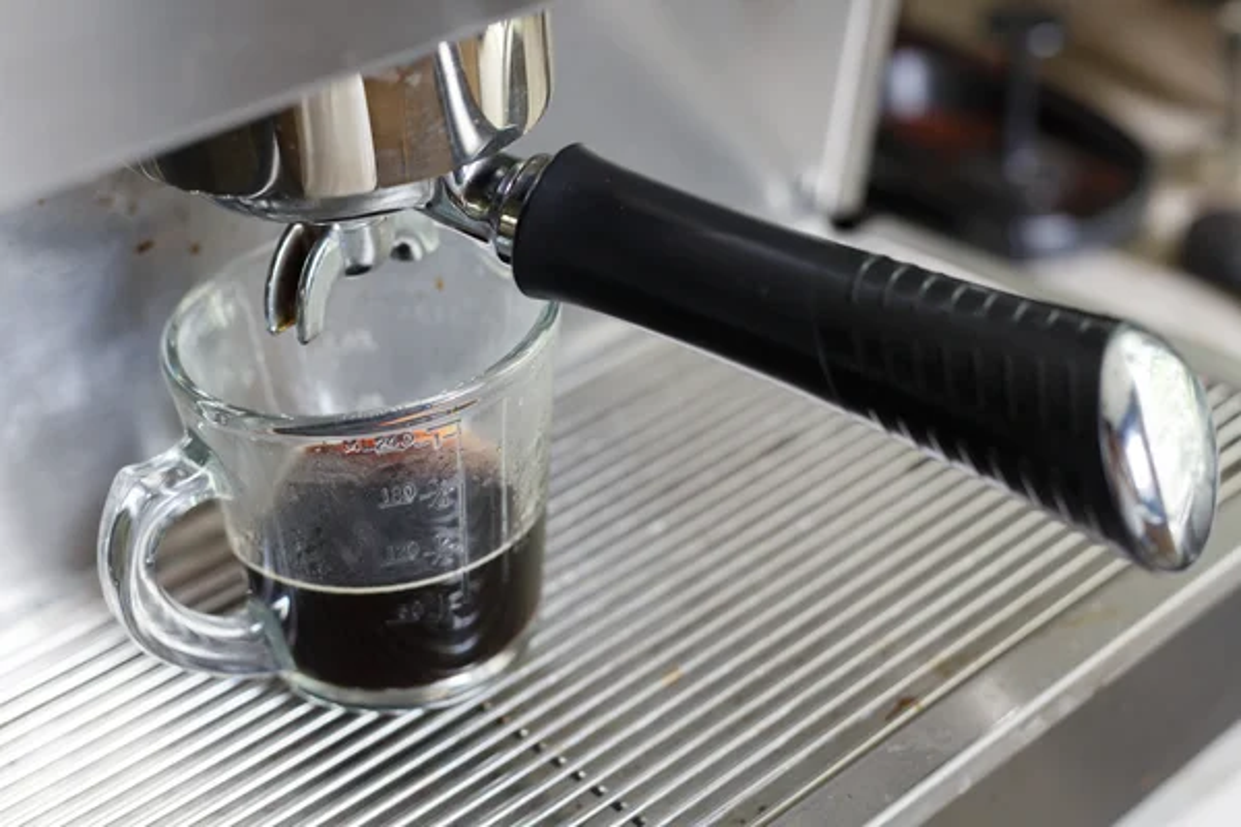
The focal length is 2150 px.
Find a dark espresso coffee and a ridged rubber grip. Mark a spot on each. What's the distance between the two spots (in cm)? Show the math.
Dark espresso coffee: at (408, 565), depth ≈ 44.7 cm
Ridged rubber grip: at (836, 327), depth ≈ 36.8 cm
Difference across the image ≈ 9.3 cm
Depth difference = 44.7 - 36.8 = 7.9 cm
Distance = sqrt(difference across the image^2 + depth difference^2) = sqrt(9.3^2 + 7.9^2) = 12.2 cm
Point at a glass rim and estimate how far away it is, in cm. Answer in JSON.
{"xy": [344, 420], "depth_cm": 41.7}
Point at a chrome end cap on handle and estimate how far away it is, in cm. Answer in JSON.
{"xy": [1157, 449], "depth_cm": 35.1}
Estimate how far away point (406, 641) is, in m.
0.45
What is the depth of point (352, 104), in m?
0.37
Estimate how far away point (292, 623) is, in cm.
45.5
